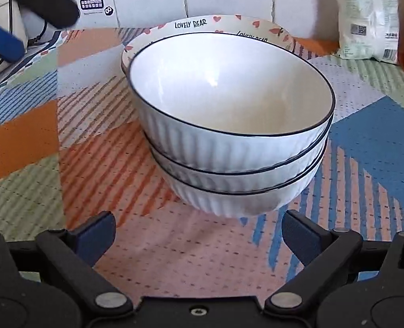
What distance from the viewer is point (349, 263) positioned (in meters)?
0.076

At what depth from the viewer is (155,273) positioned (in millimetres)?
186

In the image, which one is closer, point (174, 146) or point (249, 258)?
point (174, 146)

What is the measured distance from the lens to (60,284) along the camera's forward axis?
0.069 meters

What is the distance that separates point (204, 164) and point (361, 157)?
0.178 m

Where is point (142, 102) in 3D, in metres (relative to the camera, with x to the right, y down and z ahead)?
(-0.028, -0.029, 0.135)

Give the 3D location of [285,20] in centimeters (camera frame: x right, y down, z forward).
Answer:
(13.7, -23.2, 42.5)

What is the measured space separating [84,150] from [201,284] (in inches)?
7.22

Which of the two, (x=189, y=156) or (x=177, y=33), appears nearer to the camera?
(x=189, y=156)

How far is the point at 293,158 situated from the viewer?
134 mm

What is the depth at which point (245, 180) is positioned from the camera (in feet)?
0.462

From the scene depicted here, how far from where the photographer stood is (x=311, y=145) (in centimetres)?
13.7

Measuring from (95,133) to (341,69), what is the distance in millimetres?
324

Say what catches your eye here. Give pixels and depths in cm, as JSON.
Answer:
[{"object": "white packet", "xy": [367, 12], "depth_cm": 31.7}]

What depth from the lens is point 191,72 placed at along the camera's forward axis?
198 mm

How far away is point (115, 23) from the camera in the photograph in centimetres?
53.1

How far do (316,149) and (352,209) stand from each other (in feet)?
0.312

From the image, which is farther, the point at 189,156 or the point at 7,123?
the point at 7,123
